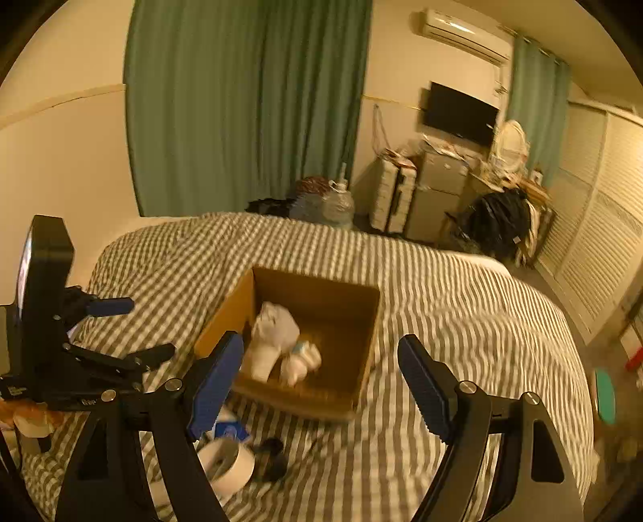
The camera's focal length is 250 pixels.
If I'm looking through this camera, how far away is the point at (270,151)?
Roughly 215.3 cm
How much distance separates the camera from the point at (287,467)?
Roughly 25.6 cm
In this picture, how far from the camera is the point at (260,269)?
Roughly 40.7 cm
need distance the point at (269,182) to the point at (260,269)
Roughly 216.3 cm
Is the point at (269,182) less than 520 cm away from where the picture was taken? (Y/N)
Y
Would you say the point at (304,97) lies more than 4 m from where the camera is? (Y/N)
N
